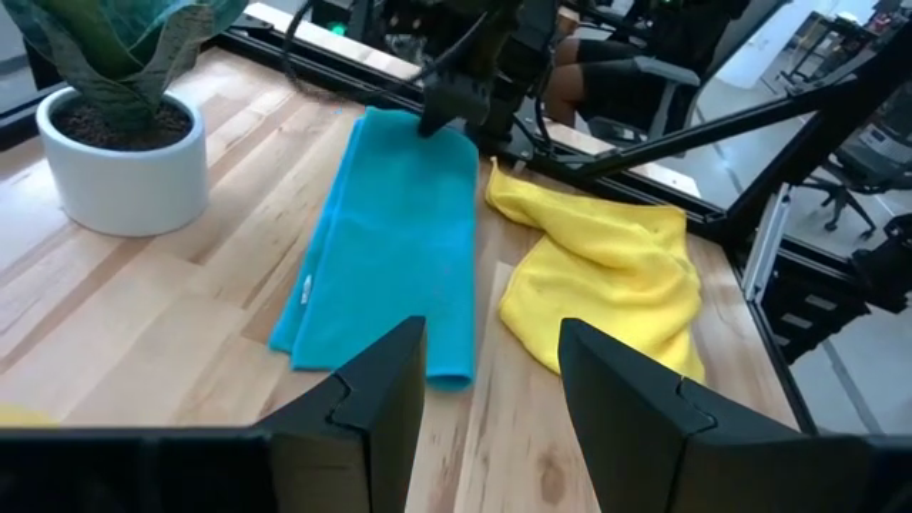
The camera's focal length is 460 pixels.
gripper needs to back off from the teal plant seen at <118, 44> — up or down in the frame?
down
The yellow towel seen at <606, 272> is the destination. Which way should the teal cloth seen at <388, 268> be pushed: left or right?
right
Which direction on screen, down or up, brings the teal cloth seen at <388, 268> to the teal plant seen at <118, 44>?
up
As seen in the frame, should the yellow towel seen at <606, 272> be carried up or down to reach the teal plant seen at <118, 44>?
up
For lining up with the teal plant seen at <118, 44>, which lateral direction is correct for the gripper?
left
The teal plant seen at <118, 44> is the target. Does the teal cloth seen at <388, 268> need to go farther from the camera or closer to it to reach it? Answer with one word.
closer
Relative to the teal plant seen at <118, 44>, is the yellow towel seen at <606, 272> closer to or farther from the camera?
farther
